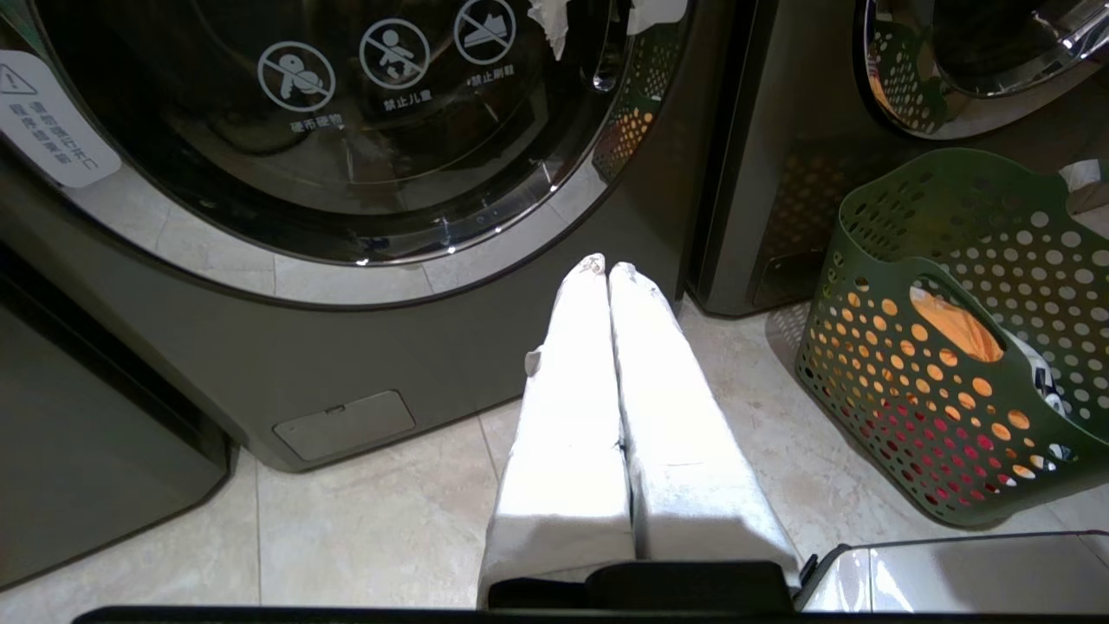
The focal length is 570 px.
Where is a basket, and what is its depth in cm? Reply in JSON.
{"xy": [919, 381], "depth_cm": 60.6}
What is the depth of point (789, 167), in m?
0.685
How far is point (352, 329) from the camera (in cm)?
58.8
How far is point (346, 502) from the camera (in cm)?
76.1
